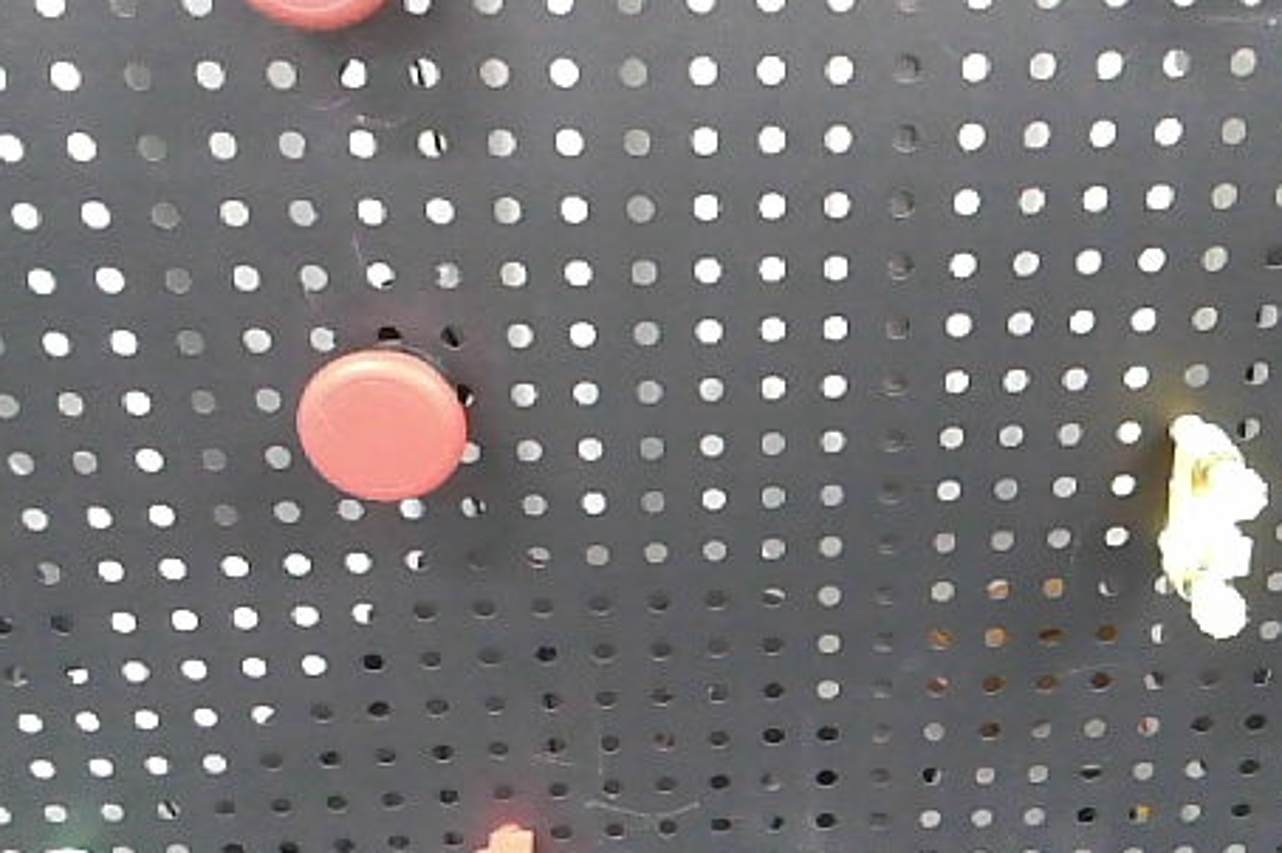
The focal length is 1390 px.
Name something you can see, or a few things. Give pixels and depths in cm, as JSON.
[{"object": "black perforated pegboard panel", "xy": [823, 261], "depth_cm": 34.2}]
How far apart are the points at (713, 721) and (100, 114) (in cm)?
22.0
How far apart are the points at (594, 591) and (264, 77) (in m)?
0.151
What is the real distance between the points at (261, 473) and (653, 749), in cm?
13.4
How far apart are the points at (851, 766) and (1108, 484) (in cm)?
11.3
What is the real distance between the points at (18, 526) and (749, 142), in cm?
21.4
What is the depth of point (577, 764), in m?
0.406
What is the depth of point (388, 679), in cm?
38.7
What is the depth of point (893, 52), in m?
0.321
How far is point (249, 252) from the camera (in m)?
0.334
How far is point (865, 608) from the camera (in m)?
0.389
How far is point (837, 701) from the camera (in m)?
0.401
